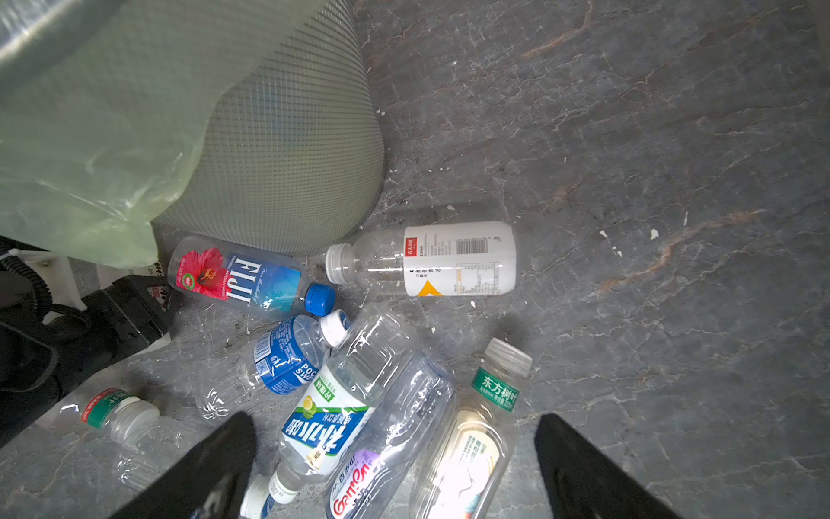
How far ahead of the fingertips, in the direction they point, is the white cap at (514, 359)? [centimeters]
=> 13.7
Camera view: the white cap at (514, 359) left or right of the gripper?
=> right
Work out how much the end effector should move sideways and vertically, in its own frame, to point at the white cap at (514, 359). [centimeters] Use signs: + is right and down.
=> 10.2, 10.6
